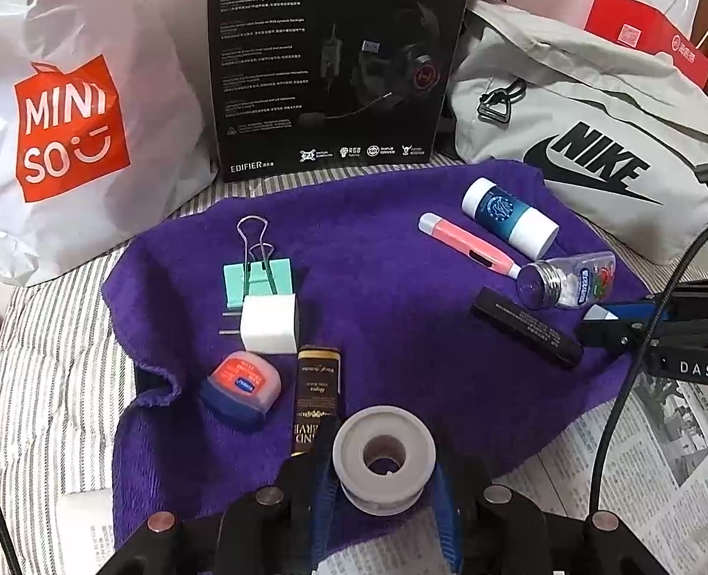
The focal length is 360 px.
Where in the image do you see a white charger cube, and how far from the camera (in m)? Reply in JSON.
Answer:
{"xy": [268, 324], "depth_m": 0.179}

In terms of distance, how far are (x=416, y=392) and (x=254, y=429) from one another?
0.282ft

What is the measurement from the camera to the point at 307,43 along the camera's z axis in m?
0.238

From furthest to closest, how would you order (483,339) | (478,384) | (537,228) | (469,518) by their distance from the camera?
(537,228), (483,339), (478,384), (469,518)

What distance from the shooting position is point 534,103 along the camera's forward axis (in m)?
0.287

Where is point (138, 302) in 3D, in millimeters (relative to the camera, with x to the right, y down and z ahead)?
(-119, 5, 176)

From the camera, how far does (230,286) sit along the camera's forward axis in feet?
0.689

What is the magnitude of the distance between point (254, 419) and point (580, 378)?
7.55 inches

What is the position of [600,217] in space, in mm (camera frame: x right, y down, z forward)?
(246, -79, 301)

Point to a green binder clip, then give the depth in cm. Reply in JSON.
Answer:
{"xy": [256, 276], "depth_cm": 21.1}

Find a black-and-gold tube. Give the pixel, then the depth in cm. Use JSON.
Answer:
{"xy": [315, 391], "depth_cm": 17.0}

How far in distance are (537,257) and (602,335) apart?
0.264 ft

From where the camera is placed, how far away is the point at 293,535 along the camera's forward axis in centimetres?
6.4

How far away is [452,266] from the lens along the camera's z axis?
24.8 cm

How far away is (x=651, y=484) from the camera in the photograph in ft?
0.470

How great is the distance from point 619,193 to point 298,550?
1.215 feet

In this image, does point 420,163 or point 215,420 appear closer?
point 215,420

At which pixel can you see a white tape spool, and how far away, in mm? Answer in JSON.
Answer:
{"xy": [383, 456], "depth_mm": 96}

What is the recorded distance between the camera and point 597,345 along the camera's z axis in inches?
7.69

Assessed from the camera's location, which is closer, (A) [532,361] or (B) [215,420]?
(B) [215,420]

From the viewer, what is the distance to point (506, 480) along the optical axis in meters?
0.153

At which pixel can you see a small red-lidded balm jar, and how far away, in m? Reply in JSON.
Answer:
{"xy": [242, 388], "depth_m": 0.159}

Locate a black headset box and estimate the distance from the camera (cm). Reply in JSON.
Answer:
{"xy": [327, 49], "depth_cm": 24.6}
